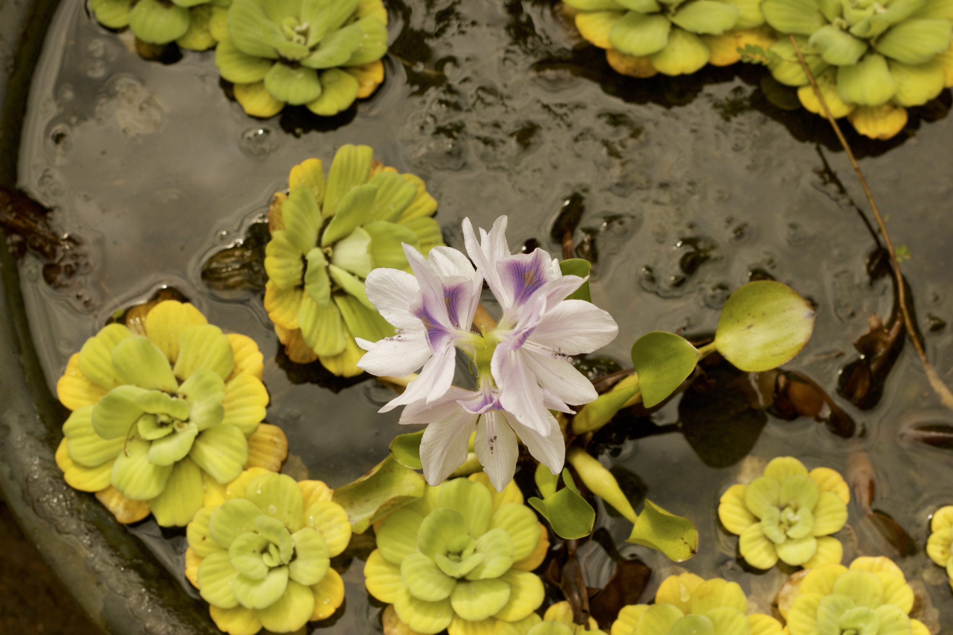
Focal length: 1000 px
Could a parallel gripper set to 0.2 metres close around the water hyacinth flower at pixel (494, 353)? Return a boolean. true
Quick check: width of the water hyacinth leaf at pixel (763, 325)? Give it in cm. 3.9 centimetres
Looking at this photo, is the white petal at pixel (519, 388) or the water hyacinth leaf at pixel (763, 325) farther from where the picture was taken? the water hyacinth leaf
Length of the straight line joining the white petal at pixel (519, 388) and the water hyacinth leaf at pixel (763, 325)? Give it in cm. 15.0 centimetres
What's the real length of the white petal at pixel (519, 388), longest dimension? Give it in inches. 1.4 inches
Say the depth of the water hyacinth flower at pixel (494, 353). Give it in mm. 348 millimetres
